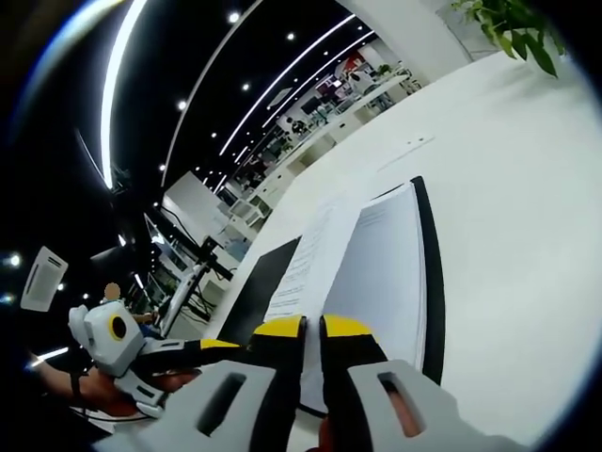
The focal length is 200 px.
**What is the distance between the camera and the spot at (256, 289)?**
44.1 cm.

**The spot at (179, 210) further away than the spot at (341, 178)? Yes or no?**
Yes.

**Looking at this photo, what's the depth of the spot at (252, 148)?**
537.6 cm.

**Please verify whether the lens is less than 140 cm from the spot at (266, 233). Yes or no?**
Yes.

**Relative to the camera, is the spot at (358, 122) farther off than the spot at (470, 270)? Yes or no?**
Yes.

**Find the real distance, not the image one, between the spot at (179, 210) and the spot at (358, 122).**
404.2 cm.

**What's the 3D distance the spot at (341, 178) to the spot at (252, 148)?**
563.5 cm.

